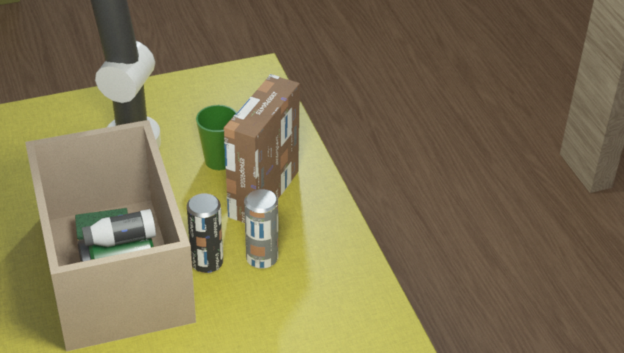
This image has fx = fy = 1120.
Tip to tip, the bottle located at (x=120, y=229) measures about 0.4 feet.
